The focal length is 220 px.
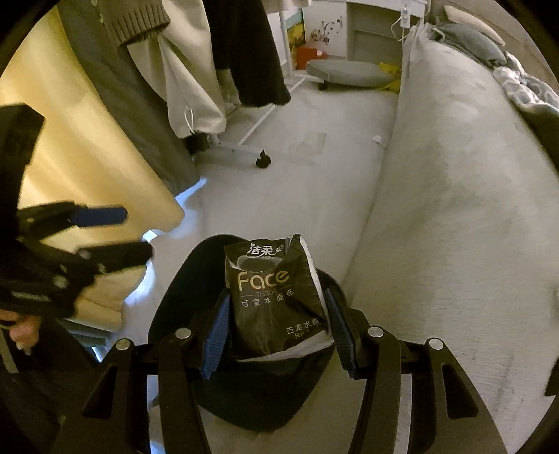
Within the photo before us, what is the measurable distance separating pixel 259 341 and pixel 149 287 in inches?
25.34

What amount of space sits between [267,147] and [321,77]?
564 mm

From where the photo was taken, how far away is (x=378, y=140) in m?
0.70

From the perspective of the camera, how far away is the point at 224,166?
2.408 ft

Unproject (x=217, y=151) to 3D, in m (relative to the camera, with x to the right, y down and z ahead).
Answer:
(-0.245, -0.332, 0.779)

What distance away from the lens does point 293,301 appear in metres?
0.11

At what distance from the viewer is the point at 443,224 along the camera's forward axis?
12.1 cm

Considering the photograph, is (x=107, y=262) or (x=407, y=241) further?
(x=407, y=241)

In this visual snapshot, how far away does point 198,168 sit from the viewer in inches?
29.69

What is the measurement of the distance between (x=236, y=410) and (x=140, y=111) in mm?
610

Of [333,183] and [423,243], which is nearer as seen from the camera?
[423,243]

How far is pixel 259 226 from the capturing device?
608 mm

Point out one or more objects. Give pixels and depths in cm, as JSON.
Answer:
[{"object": "black tissue pack", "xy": [274, 293], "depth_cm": 11.1}, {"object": "bed", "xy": [454, 209], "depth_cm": 11.9}]

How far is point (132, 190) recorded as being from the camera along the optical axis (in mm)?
445

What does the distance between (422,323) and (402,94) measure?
85.0 centimetres

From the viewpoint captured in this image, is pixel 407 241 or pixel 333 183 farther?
pixel 333 183

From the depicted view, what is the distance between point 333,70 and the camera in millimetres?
822

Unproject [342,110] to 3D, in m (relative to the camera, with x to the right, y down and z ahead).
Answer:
(0.284, -0.560, 0.813)
